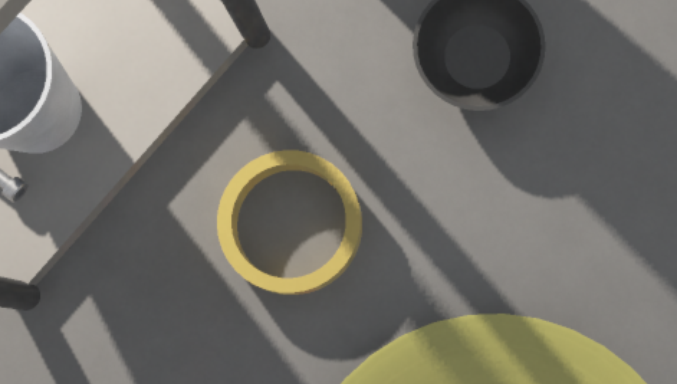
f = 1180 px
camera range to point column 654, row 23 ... 811 millimetres
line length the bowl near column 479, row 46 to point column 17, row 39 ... 304 millimetres
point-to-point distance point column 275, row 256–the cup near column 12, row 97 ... 208 millimetres
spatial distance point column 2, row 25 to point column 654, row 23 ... 464 millimetres
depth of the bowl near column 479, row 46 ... 814 millimetres
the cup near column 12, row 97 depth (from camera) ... 817 millimetres
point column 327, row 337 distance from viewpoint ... 797 millimetres
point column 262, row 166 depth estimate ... 793 millimetres
